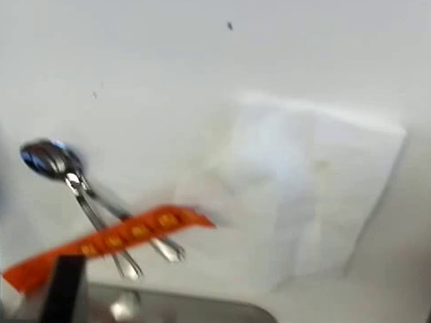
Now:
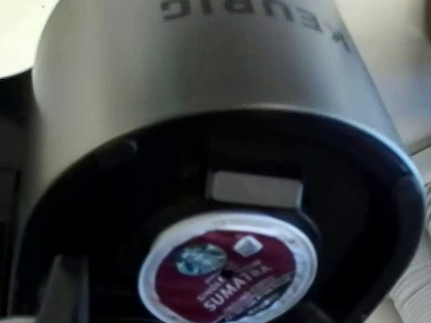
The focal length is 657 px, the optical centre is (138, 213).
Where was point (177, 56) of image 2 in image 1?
out of view
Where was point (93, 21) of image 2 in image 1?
out of view
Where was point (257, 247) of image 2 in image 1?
out of view
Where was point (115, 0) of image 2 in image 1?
out of view
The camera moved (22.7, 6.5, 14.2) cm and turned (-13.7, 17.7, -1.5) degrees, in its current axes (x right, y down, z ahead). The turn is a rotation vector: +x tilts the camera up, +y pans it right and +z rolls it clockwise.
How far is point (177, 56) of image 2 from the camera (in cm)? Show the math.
Match in image 1: out of view, so can't triangulate
Depth by eye: about 17.0 cm
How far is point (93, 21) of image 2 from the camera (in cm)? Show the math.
Match in image 1: out of view, so can't triangulate
Depth by eye: about 19.9 cm
